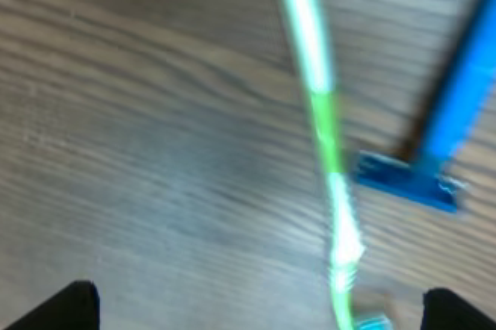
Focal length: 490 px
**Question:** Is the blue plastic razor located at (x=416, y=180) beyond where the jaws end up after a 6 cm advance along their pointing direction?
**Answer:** yes

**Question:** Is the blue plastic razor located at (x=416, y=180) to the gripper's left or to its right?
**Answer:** right

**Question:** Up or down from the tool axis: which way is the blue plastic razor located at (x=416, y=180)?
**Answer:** down

